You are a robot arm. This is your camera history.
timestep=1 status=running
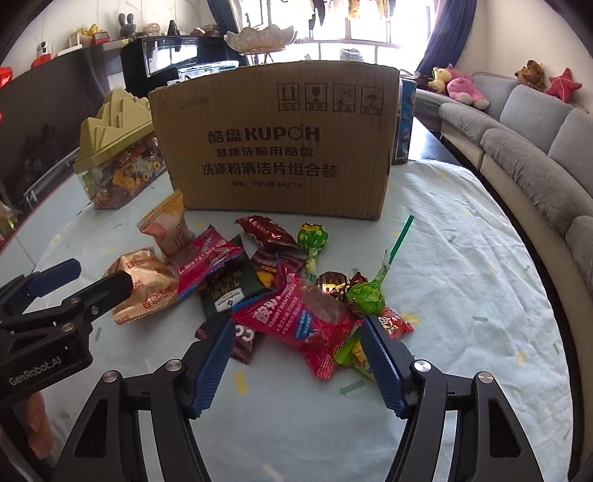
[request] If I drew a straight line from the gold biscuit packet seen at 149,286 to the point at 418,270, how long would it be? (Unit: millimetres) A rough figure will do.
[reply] Approximately 213 millimetres.
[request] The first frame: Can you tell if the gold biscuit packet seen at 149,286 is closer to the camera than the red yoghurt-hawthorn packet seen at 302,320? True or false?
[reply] False.
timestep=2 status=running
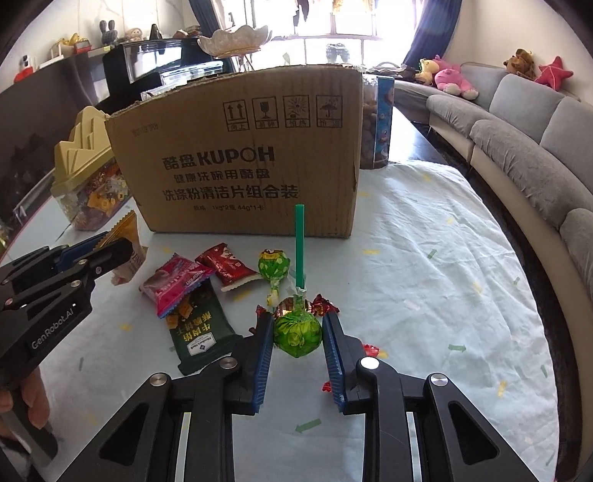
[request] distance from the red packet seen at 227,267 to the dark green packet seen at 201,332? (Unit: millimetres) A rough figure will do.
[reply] Best guess: 56 millimetres.
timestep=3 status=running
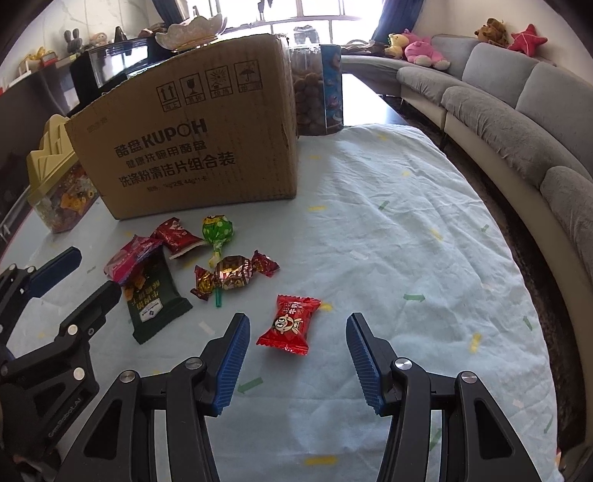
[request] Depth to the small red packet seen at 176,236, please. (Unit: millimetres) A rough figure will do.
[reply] I'd say 177 millimetres.
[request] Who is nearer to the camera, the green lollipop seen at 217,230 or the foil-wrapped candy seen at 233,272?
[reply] That would be the foil-wrapped candy.
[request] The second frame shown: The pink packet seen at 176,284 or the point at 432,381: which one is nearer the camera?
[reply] The point at 432,381 is nearer the lens.
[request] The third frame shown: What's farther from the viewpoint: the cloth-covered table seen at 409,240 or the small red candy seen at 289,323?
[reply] It would be the cloth-covered table.
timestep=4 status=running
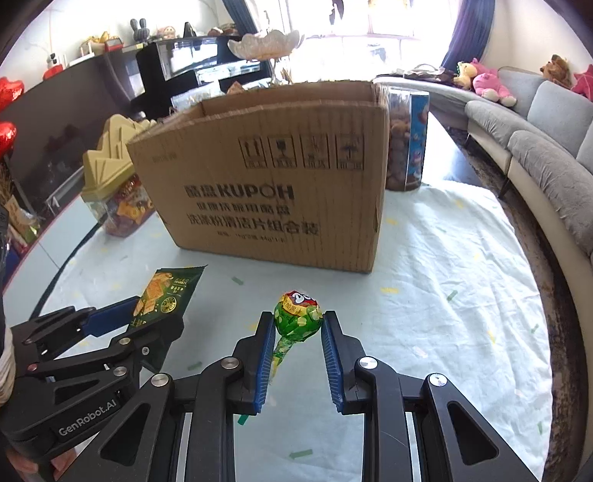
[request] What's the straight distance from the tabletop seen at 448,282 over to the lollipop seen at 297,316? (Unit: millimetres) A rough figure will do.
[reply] approx 163 millimetres
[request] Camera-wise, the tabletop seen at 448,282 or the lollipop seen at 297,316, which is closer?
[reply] Should be the lollipop.
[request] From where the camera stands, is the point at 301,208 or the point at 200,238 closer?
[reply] I'd say the point at 301,208.
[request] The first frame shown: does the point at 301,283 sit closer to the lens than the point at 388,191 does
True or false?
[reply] True.
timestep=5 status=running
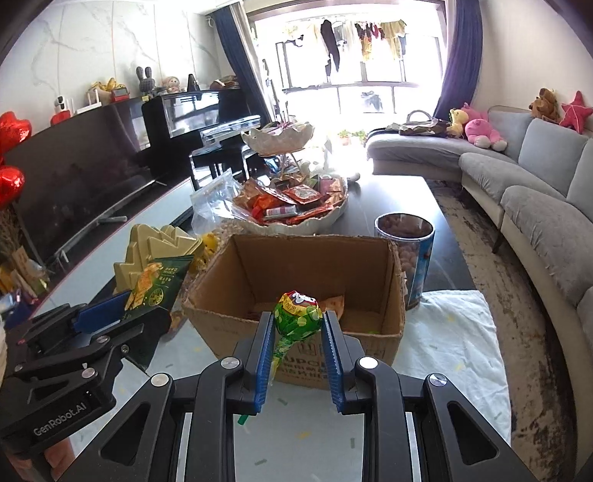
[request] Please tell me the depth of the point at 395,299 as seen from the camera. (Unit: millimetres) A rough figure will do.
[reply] I'd say 229 millimetres.
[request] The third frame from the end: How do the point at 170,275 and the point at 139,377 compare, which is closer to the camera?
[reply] The point at 139,377, it seems.
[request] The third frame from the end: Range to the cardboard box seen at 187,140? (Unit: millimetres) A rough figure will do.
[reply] Estimated at 166 millimetres.
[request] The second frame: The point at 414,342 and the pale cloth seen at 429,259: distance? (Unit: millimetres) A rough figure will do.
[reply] Roughly 86 millimetres.
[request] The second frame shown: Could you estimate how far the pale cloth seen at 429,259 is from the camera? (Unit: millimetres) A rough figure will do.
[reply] Close to 192 millimetres.
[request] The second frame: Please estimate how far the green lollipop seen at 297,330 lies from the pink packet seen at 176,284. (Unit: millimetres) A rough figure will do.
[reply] I get 104 millimetres.
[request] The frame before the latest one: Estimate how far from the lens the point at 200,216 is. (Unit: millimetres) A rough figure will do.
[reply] The point at 200,216 sits about 213 millimetres away.
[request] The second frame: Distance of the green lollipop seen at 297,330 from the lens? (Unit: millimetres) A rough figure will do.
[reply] That's 100 millimetres.
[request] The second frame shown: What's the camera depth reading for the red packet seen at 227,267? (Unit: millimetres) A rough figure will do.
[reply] That's 180 millimetres.
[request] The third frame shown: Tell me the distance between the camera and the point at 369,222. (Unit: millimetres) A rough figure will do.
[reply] Looks like 188 millimetres.
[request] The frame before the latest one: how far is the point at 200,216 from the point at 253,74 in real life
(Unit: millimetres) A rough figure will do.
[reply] That's roughly 2398 millimetres.
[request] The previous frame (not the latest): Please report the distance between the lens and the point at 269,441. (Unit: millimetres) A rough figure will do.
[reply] Estimated at 116 millimetres.
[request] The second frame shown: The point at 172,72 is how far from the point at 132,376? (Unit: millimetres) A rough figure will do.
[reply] It comes to 1852 millimetres.
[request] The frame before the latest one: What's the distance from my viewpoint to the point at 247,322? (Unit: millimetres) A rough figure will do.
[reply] I'd estimate 189 millimetres.
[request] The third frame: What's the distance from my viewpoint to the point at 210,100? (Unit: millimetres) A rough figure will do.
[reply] The camera is 142 millimetres from the point at 210,100.
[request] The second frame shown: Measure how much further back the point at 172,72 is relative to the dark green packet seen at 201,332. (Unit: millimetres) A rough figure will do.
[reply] Around 1047 millimetres deeper.
